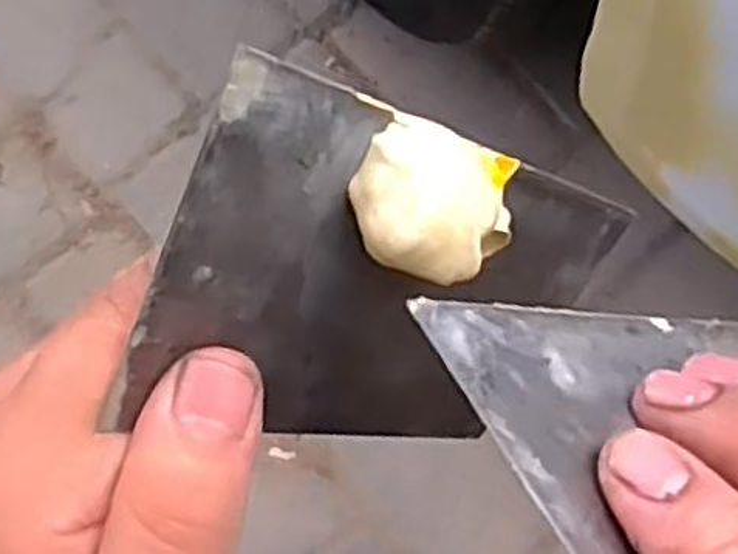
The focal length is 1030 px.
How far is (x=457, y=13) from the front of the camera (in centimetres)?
56.3

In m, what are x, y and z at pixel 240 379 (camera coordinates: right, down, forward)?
(-0.024, 0.019, 0.189)

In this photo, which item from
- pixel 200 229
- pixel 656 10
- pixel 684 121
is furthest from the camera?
pixel 684 121

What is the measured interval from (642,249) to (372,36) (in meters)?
0.263

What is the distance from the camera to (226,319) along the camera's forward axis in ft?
0.629

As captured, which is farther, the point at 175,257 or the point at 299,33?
the point at 299,33

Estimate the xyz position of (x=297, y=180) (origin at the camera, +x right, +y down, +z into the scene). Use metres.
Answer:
(-0.013, -0.017, 0.182)

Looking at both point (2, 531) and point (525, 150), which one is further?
point (525, 150)

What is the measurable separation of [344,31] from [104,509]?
65.5cm

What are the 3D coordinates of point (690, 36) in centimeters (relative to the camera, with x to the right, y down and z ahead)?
(12.1, -9.0, 39.0)

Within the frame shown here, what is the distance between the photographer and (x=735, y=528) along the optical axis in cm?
15.0

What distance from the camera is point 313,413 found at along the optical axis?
226 millimetres

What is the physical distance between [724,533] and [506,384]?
0.125ft

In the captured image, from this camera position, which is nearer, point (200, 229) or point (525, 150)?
point (200, 229)

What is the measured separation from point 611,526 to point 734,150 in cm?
31.2

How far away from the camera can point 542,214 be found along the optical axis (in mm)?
238

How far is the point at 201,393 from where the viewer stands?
0.188 metres

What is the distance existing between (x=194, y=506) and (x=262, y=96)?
0.240 feet

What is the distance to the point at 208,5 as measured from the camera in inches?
31.19

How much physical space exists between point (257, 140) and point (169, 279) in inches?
1.13

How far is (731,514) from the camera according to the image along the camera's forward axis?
0.152 m

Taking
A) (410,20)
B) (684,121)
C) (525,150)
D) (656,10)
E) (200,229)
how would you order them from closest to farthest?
(200,229), (656,10), (684,121), (410,20), (525,150)

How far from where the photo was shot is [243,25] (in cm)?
78.0
